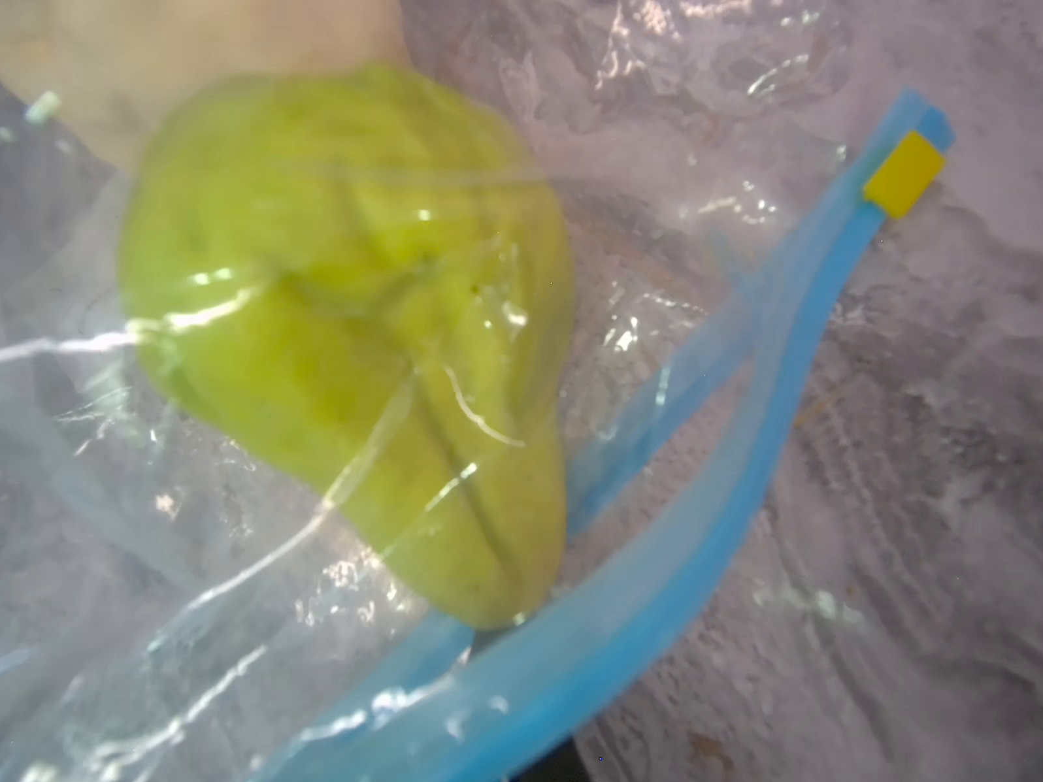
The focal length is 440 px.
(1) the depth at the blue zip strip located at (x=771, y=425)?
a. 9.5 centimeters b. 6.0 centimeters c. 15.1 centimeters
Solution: a.
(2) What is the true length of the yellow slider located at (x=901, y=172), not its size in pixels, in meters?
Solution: 0.015 meters
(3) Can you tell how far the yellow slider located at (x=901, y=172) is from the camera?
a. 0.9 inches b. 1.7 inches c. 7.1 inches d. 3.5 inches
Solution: d.
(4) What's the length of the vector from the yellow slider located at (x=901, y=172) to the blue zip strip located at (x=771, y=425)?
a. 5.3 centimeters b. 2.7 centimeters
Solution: a.
